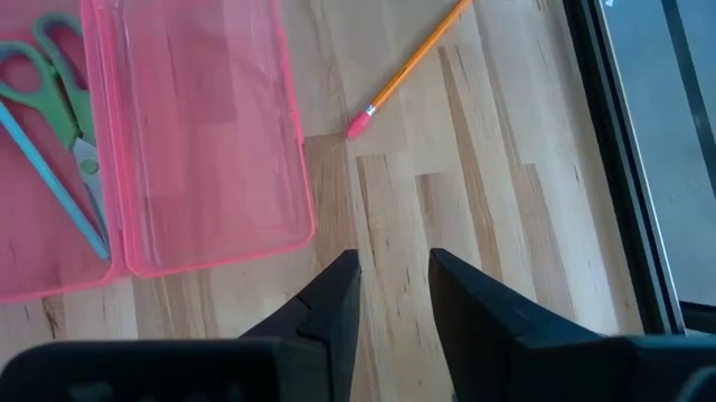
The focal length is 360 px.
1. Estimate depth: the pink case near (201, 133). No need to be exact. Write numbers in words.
Twenty-eight centimetres.
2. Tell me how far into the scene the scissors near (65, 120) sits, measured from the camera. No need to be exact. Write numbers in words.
Twenty-five centimetres.
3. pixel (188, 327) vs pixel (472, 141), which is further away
Pixel (472, 141).
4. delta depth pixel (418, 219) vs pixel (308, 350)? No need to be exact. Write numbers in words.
Twenty-six centimetres.
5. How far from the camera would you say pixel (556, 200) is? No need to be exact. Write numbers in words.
Thirty-three centimetres.
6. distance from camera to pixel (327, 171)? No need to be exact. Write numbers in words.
Twenty-nine centimetres.
